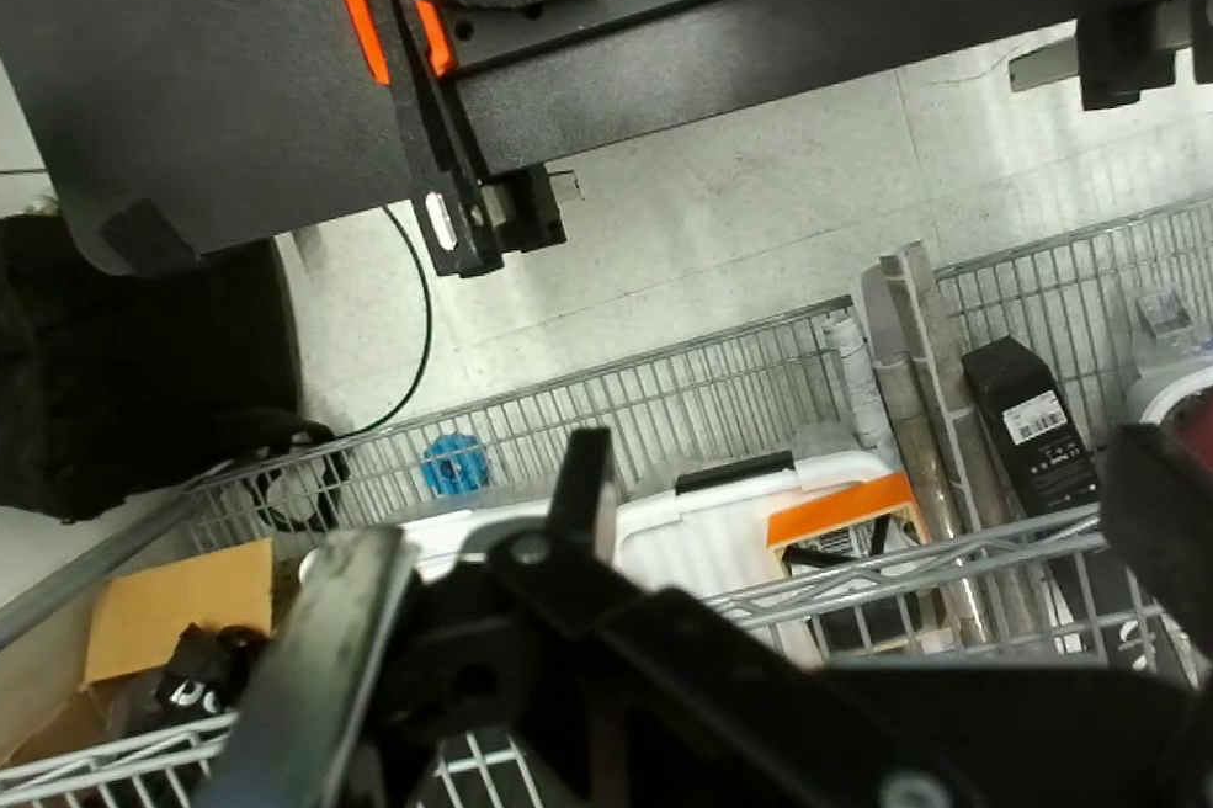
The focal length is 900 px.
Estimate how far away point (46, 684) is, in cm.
85.7
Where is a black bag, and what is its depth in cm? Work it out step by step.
Pixel: (101, 377)
Endpoints: (57, 211), (144, 492)
Size in pixels = √((144 - 57)² + (492 - 211)²) = 294 px
Actual size ≈ 27.2 cm
Depth = focal length · actual size / size in pixels = 900 · 27.2 / 294 = 83.3 cm
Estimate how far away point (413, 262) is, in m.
1.126
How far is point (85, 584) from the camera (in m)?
0.917
